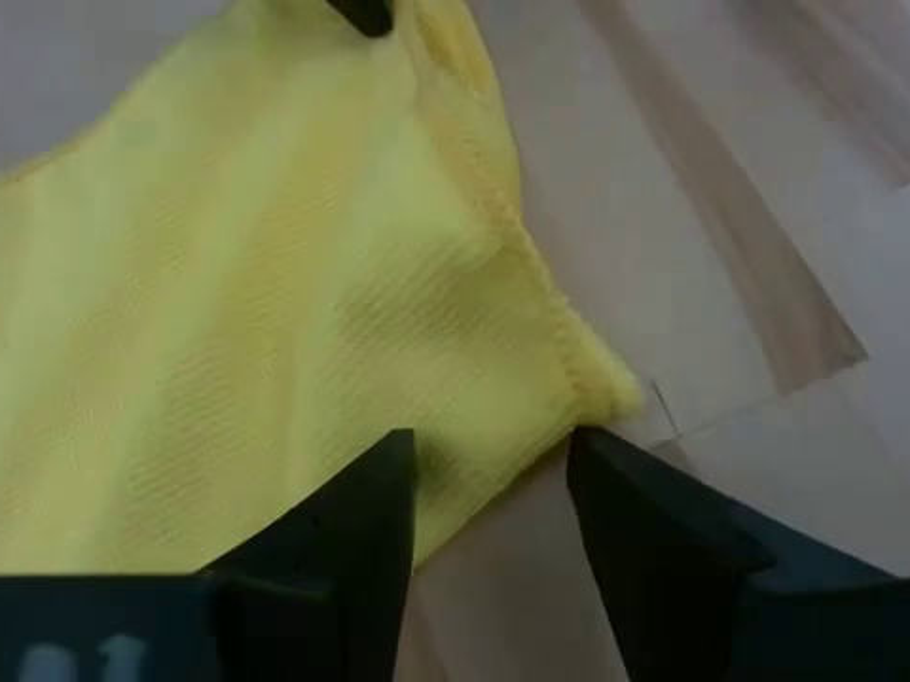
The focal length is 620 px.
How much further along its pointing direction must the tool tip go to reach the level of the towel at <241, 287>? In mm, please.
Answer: 30 millimetres
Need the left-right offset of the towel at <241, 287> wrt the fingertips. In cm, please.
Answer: left: 5.1 centimetres
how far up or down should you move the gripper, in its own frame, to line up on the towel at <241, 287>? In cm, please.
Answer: up: 2.3 centimetres
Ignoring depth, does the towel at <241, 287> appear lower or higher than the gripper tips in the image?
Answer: higher
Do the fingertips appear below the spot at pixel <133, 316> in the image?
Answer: yes
